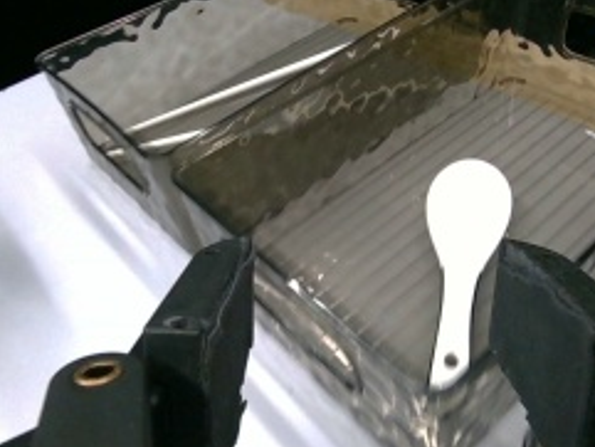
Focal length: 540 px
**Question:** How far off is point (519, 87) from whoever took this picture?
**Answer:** About 36.6 cm from the camera.

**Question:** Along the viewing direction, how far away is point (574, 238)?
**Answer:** 26.1 cm, roughly.

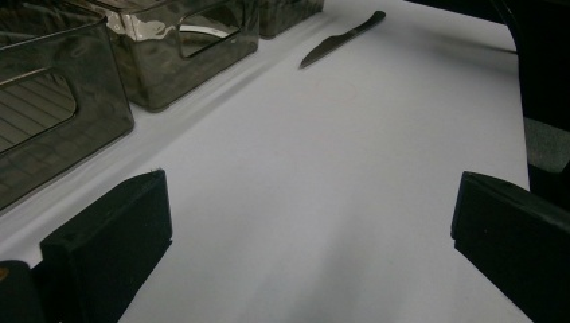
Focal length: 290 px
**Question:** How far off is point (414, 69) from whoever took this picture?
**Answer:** About 32.2 cm from the camera.

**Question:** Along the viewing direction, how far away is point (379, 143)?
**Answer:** 22.8 cm, roughly.

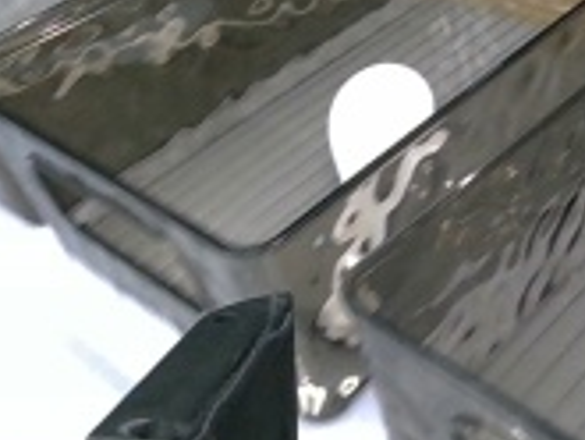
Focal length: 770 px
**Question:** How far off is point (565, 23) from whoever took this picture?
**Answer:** About 24.2 cm from the camera.

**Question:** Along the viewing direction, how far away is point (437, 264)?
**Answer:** 19.8 cm, roughly.

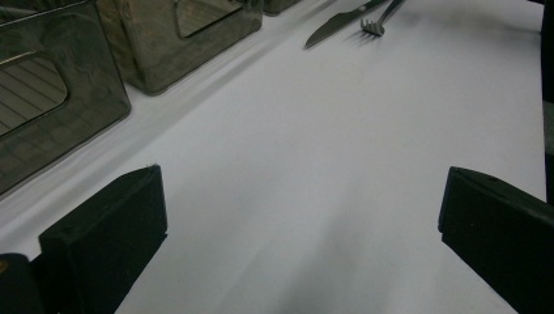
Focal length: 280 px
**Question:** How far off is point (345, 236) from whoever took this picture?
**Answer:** About 15.3 cm from the camera.

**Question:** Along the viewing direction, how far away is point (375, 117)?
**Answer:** 21.9 cm, roughly.

